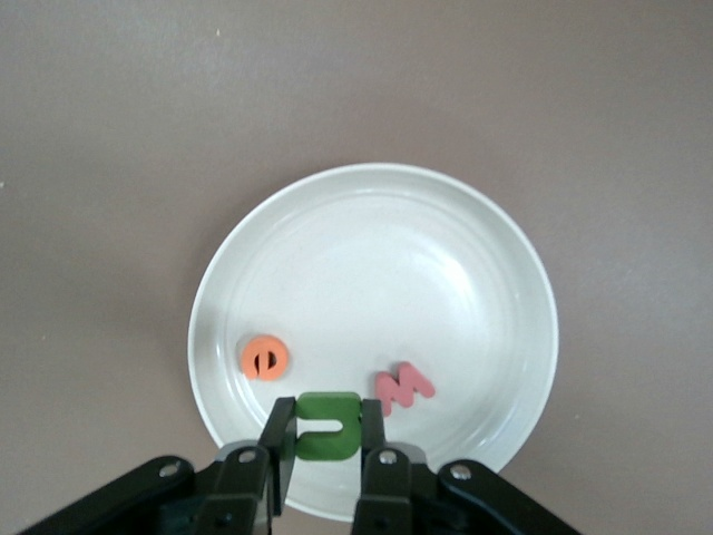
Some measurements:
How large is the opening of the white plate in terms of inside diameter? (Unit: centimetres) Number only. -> 18.5
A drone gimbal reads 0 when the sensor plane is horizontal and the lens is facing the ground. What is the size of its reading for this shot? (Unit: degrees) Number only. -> 8
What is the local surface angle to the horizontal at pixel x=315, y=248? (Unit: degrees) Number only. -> 11
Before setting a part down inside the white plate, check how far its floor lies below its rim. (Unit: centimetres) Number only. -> 2.2
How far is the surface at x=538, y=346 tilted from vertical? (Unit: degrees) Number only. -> 50
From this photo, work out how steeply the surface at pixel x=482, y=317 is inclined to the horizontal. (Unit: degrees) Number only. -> 14
